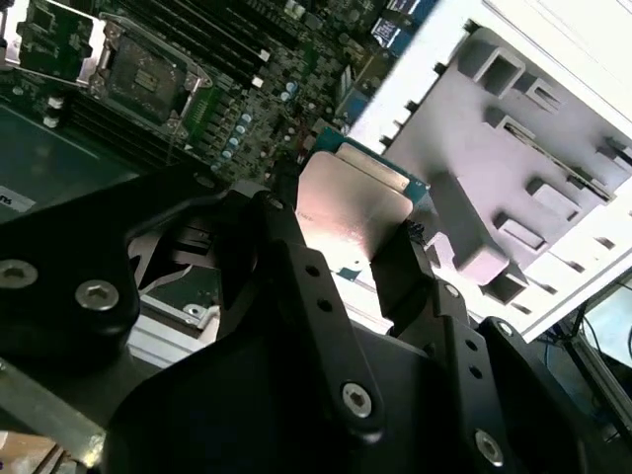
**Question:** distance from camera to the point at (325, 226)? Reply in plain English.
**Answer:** Its depth is about 14.6cm.

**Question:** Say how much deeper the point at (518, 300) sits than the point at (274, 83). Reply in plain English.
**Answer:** Close to 14.0cm.

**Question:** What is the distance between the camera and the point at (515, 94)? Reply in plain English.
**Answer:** That's 34.8cm.

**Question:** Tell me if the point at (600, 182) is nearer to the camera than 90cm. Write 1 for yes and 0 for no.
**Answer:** 1

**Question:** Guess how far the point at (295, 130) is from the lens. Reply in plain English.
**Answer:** Depth: 35.8cm.

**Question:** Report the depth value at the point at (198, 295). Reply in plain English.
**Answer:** 29.9cm.

